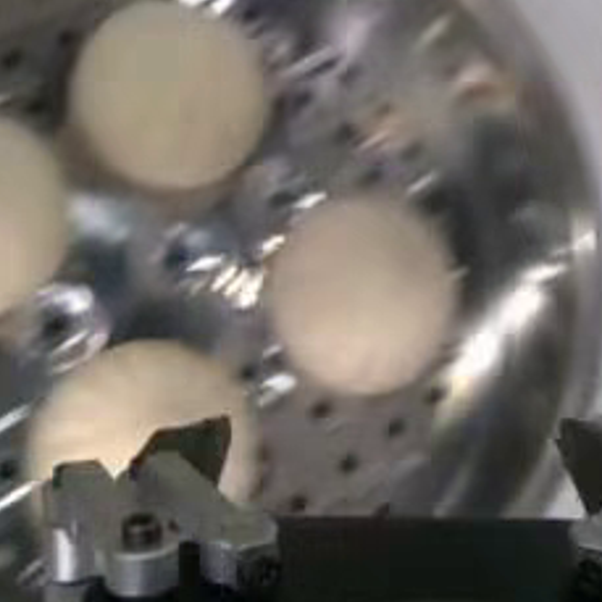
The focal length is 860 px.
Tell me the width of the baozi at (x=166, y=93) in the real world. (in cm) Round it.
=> My estimate is 7 cm.
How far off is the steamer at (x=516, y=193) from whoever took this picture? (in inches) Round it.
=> Roughly 14 in.
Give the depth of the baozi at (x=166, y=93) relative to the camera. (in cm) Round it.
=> Looks like 31 cm.
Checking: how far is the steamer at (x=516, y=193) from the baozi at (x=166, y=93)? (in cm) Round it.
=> 15 cm
